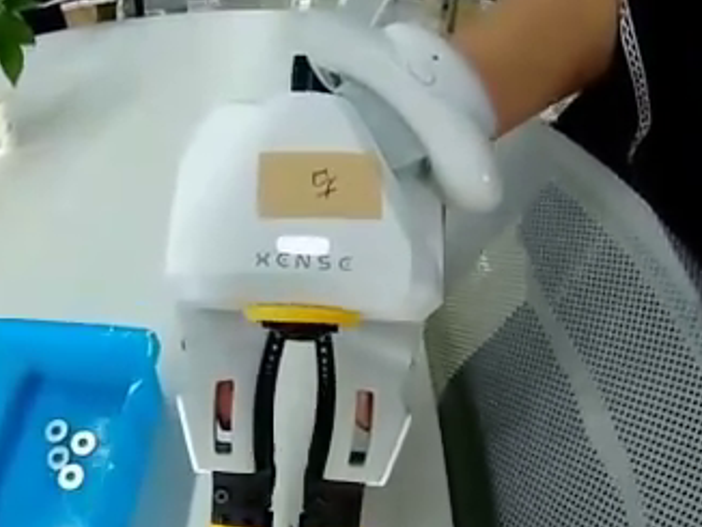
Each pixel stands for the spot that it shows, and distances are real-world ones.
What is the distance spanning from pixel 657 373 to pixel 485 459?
0.124 meters

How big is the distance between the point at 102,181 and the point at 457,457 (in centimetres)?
43.7

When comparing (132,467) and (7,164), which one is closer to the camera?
(132,467)

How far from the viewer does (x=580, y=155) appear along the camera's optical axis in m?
0.272

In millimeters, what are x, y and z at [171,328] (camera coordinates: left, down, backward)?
(125, 43, -297)

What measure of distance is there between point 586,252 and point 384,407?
18.9 centimetres

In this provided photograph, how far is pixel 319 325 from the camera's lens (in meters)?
0.107

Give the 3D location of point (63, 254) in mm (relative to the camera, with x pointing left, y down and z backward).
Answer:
(249, -16, -342)

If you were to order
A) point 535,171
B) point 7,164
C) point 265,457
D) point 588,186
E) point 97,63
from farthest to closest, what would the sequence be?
point 97,63 → point 7,164 → point 535,171 → point 588,186 → point 265,457

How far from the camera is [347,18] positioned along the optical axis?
0.101m

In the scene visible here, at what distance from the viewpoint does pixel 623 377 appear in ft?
0.689

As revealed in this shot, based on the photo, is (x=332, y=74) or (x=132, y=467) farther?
(x=132, y=467)

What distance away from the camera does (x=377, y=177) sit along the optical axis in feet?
0.312

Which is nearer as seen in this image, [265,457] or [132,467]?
[265,457]

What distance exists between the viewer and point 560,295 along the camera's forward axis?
10.94 inches

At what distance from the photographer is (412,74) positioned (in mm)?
95

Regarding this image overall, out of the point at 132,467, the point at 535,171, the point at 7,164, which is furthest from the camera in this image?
the point at 7,164

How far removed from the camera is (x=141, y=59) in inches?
33.52

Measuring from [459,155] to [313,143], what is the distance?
0.033m

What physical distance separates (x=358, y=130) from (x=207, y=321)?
86 millimetres

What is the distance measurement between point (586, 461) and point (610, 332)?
0.241 ft

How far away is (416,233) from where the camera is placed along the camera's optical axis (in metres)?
0.098

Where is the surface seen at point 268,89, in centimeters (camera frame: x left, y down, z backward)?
(12.5, -29.0, -70.1)
